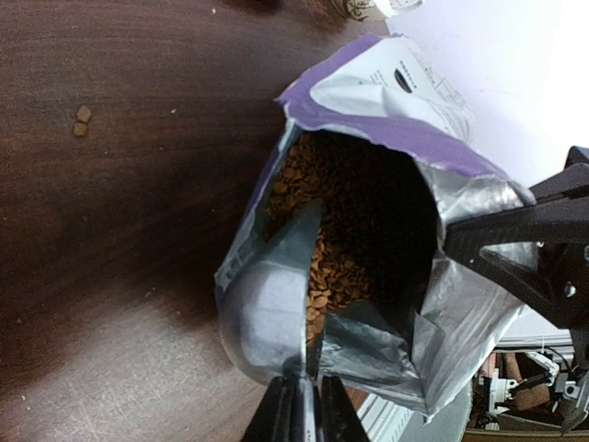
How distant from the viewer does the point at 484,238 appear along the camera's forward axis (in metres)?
0.11

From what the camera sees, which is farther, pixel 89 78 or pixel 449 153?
pixel 89 78

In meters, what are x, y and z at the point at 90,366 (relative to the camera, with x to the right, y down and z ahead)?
(-0.107, 0.069, 0.122)

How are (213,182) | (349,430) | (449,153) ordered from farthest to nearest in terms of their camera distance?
(213,182) → (449,153) → (349,430)

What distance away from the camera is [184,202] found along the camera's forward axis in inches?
7.09

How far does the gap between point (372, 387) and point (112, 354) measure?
143 mm

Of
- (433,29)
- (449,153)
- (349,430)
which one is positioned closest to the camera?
(349,430)

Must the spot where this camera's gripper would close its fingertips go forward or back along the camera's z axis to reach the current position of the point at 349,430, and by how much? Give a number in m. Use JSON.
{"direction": "back", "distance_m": 0.032}

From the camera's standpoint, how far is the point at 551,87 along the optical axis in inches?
18.45

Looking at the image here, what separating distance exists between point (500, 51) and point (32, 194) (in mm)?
792

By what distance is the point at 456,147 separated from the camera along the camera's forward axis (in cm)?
10.2

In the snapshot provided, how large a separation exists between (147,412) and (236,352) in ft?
0.32

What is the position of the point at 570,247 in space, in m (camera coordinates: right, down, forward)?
(0.117, 0.007, 0.100)

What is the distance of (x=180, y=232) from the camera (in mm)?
176

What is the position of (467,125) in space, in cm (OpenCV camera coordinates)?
(10.5, -6.6, 17.1)

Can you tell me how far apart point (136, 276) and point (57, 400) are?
81 millimetres

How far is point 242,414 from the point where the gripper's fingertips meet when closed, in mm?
129

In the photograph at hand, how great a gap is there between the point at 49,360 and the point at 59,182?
0.09 meters

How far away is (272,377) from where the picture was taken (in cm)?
9.5

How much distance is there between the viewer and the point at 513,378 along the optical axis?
104.3 centimetres

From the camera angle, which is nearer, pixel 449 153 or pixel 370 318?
pixel 449 153

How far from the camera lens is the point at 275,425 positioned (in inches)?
2.52

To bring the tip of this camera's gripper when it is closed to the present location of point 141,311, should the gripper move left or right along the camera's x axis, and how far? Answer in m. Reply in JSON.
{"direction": "left", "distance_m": 0.089}

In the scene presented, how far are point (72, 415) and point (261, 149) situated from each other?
0.724 ft

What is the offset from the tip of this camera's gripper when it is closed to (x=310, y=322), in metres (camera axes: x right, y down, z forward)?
(0.003, -0.009, 0.051)

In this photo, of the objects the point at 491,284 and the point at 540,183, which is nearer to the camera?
the point at 540,183

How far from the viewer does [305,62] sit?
0.30 meters
